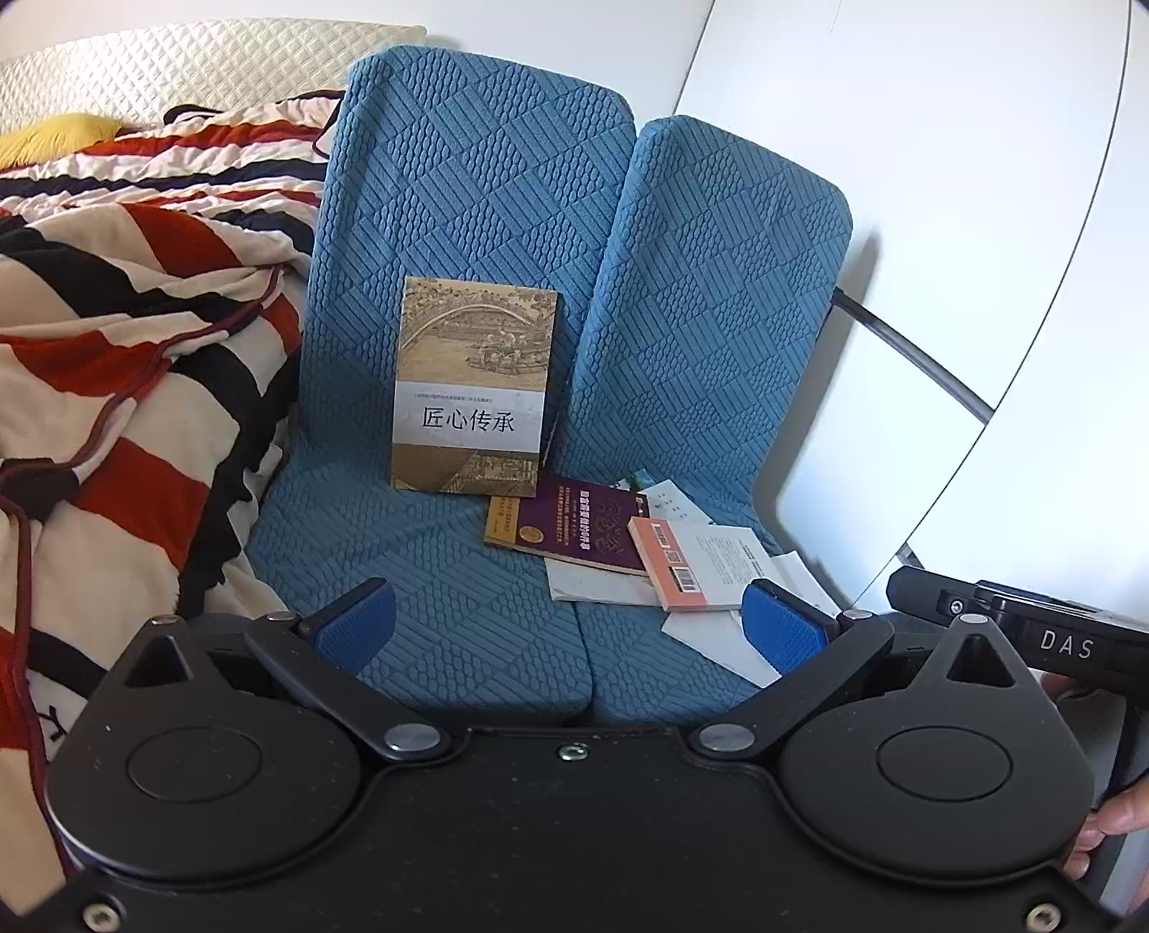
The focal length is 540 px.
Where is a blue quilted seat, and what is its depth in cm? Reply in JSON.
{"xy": [472, 166], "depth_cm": 57.1}
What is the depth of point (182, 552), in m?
0.358
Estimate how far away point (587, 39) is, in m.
1.186
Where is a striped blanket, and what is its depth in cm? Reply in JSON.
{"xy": [153, 257], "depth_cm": 45.7}
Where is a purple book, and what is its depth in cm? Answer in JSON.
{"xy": [572, 519], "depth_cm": 70.3}
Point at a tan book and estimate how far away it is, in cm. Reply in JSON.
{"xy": [472, 361], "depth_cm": 66.1}
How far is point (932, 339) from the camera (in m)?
0.624
